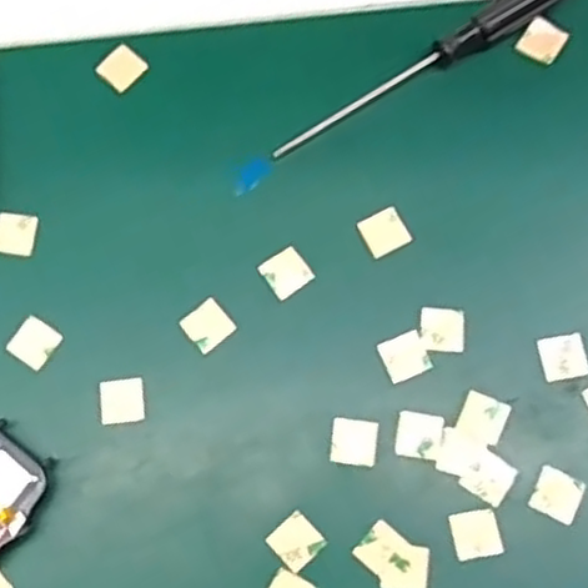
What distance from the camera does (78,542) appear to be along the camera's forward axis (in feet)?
0.991

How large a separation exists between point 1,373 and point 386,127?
174 millimetres

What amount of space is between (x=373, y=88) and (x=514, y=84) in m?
0.057

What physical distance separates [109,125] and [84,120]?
1.0 cm

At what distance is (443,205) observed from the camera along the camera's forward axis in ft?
1.115

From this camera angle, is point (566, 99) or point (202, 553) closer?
point (202, 553)

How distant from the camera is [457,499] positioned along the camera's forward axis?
1.015 ft

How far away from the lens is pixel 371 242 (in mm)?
334

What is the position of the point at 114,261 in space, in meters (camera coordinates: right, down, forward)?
(-0.069, -0.012, 0.331)

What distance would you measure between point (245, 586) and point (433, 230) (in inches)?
5.79

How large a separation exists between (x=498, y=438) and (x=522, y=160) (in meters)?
0.110

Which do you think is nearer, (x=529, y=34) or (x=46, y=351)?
(x=46, y=351)

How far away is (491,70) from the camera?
357 mm

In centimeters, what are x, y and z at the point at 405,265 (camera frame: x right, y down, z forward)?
(4.1, -1.1, 33.3)

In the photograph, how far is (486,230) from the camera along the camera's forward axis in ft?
1.116

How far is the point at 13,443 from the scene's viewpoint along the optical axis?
0.999 ft

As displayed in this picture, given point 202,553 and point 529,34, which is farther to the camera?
point 529,34

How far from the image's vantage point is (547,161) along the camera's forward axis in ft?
1.147

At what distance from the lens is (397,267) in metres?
0.333

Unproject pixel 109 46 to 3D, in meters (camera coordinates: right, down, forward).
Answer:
(-0.075, -0.100, 0.354)

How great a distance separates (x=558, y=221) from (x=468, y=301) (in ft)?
0.157
